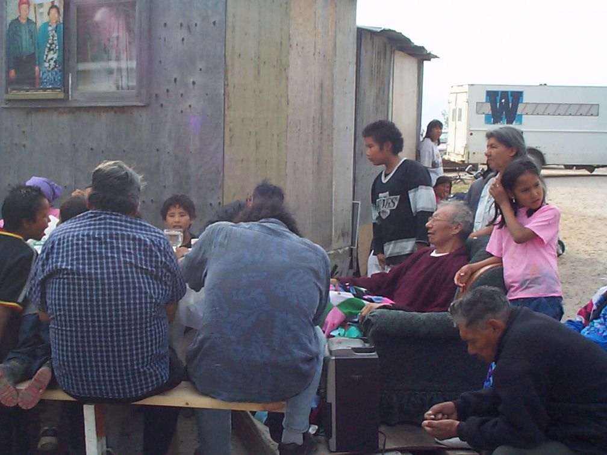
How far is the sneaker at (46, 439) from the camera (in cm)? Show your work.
Opposite edges: (47, 427), (47, 454)
Actual span across the view ≈ 16.1 cm
Apparent span = 454 - 427 = 27 px
Focal length ≈ 630 px
Distance = focal length * actual span / apparent span = 630 * 16.1 / 27 = 375.7 cm
